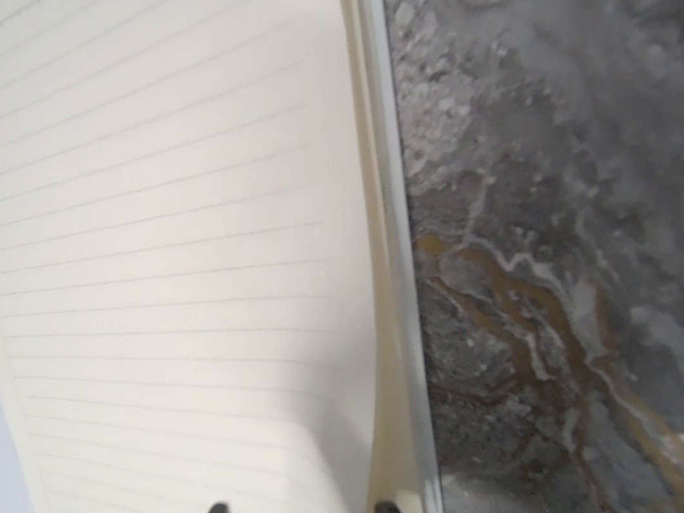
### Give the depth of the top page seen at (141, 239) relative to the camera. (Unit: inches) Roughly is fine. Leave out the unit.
5

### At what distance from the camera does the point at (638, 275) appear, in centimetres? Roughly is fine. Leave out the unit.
9

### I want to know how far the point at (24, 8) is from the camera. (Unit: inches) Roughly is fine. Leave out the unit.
5

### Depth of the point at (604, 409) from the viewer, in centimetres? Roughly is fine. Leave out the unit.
9

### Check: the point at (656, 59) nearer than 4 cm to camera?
Nope.

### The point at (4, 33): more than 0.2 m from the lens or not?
Nope.

